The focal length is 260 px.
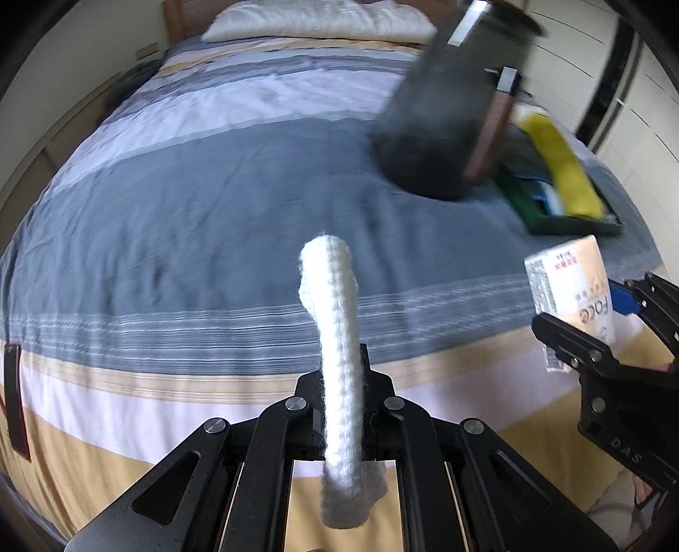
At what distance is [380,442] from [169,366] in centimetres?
17.3

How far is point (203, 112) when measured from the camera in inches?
14.23

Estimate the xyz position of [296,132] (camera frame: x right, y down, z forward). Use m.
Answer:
(-0.059, -0.208, 0.303)

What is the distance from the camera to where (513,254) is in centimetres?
22.3

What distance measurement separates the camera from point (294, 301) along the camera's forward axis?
0.19m

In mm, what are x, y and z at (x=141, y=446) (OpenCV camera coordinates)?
(-153, 120, 131)

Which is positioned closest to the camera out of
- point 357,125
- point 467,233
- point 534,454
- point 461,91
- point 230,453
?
point 230,453

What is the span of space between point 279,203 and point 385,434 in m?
0.22

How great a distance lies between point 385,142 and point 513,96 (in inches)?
5.82

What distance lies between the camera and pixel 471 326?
0.19 m

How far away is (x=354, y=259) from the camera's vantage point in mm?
210

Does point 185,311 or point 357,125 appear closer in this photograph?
point 185,311

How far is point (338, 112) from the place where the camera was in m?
0.34

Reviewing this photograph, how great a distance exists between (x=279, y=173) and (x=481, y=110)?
0.681 ft

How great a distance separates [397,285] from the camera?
0.657ft

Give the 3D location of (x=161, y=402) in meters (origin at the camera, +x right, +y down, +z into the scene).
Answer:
(-0.135, 0.084, 0.150)

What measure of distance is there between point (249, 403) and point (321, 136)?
0.31 metres

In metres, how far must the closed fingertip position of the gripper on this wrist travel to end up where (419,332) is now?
0.08

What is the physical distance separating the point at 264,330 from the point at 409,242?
5.45 inches

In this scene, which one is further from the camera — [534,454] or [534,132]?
[534,132]

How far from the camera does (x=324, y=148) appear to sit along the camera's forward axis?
0.931ft

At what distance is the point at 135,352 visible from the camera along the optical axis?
16.5cm

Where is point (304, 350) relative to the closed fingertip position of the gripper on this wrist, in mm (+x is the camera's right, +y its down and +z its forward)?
(-25, 7, 46)

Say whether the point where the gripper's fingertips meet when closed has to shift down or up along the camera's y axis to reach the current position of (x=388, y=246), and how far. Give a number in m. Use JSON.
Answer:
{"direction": "up", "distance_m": 0.071}

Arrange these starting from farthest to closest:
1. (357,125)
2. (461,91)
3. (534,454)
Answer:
(357,125) > (461,91) > (534,454)

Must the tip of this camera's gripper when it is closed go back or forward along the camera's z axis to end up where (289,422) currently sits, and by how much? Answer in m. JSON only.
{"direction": "back", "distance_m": 0.063}

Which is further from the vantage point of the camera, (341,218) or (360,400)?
(341,218)
